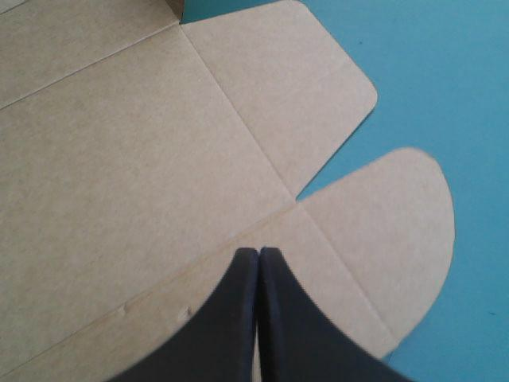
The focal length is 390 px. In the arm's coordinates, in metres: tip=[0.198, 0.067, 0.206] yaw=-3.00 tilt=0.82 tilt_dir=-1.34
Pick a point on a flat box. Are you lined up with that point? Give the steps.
Flat box: pixel (120, 143)
Where the gripper would land if lowered vertically: (271, 317)
Offset right in the picture ~ -0.110 m
Offset up in the picture ~ 0.117 m
Picture right, in the arm's axes = (cos(yaw), sin(yaw)) = (cos(-3.00), sin(-3.00)) = (-0.990, -0.141)
Picture up, in the arm's axes = (-sin(yaw), cos(yaw)) = (0.141, -0.990)
Move = offset right * picture right + offset up * picture up = -0.110 * (-0.990, -0.141) + 0.117 * (0.141, -0.990) = (0.125, -0.100) m
Goal = tip + move = (0.198, 0.067) + (0.125, -0.100) = (0.323, -0.033) m
Length of the move = sqrt(0.125**2 + (-0.100)**2) = 0.160 m
Lined up (within 0.02 m)? 0.160 >= 0.02, so no
